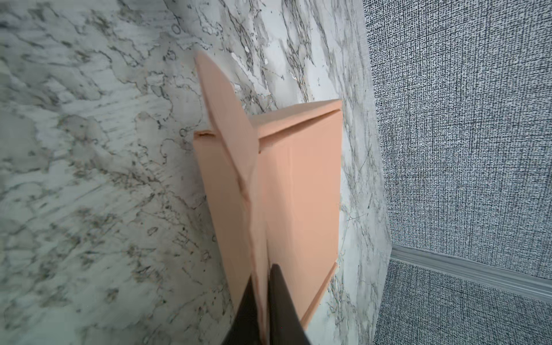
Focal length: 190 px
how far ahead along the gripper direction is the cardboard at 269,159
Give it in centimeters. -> 2.0 centimeters
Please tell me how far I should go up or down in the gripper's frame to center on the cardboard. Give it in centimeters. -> up by 5.0 centimeters
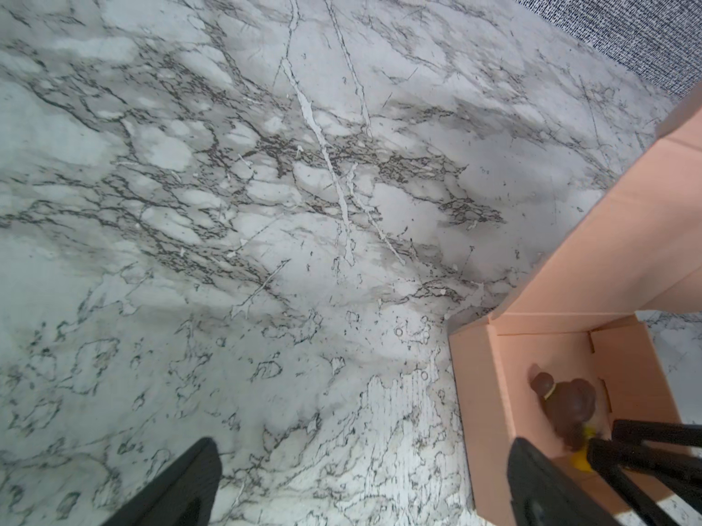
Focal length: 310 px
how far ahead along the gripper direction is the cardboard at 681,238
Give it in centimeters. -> 8.4 centimeters
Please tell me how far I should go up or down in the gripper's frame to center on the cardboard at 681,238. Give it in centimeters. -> up by 3.6 centimeters
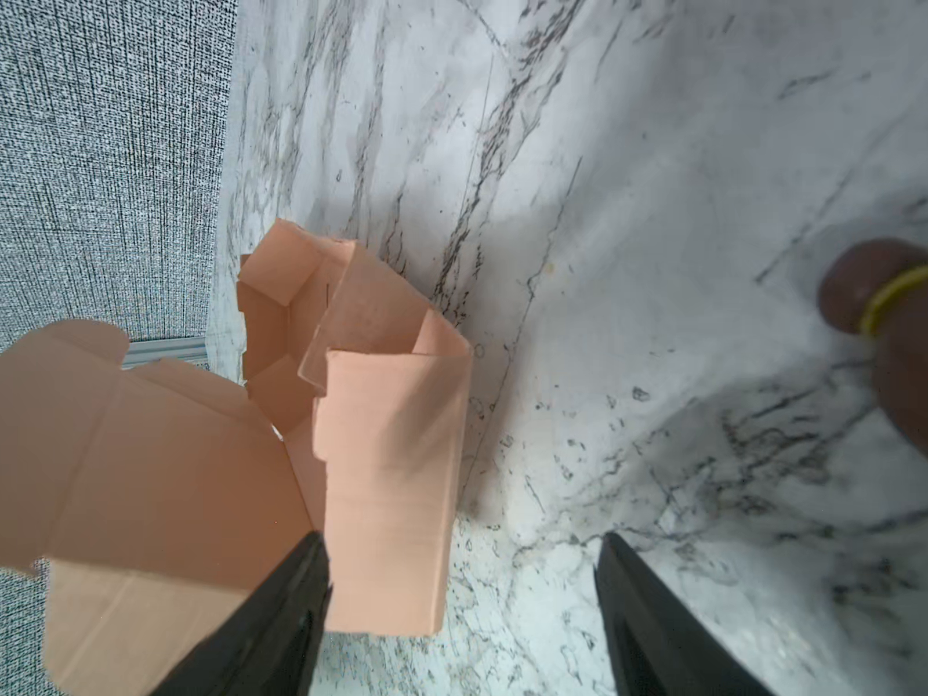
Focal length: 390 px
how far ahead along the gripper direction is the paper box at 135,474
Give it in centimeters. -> 5.1 centimeters
